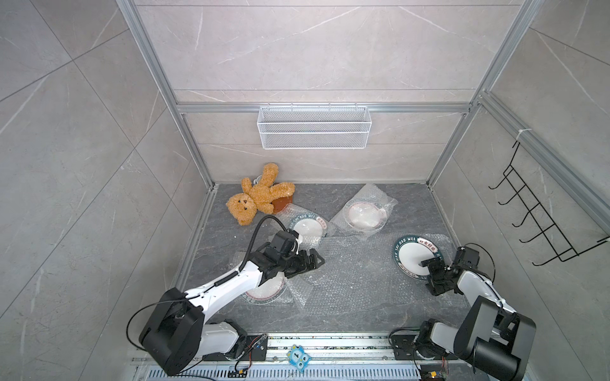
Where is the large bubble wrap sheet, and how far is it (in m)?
(361, 275), 0.906 m
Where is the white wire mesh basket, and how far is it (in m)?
(286, 130), 0.957 m
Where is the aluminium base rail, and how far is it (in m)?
(355, 357), 0.741 m
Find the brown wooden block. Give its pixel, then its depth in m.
(279, 203), 1.101 m
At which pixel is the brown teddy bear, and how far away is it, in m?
(243, 207), 1.023 m
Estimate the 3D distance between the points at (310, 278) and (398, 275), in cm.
34.3
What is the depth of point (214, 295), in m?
0.475
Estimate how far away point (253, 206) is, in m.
1.036
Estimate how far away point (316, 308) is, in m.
0.831
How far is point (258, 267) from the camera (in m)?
0.586
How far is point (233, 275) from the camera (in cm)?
52.8
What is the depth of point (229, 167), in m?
1.193
